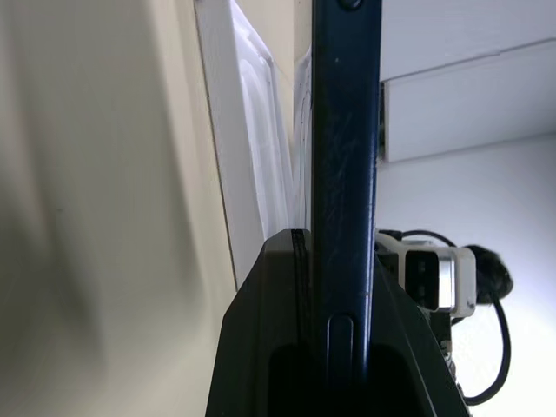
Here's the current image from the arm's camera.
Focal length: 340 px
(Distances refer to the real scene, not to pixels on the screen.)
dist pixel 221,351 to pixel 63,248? The real-world distance between pixel 221,351 and pixel 63,248 is approximately 2.6 inches.
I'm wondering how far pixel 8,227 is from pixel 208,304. Measured point to point, pixel 208,304 and pixel 8,227 are 4.5 inches apart.
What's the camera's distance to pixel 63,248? Pixel 63,248 appears at a camera distance of 3.9 inches.
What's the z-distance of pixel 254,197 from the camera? In this image, the depth of pixel 254,197 is roughly 8.3 inches.
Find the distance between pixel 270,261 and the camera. The depth of pixel 270,261 is 2.9 inches.
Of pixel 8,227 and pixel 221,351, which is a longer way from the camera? Of pixel 8,227 and pixel 221,351, the one sitting further away is pixel 8,227.
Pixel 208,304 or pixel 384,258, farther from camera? Comparing pixel 384,258 and pixel 208,304, the more distant object is pixel 384,258.
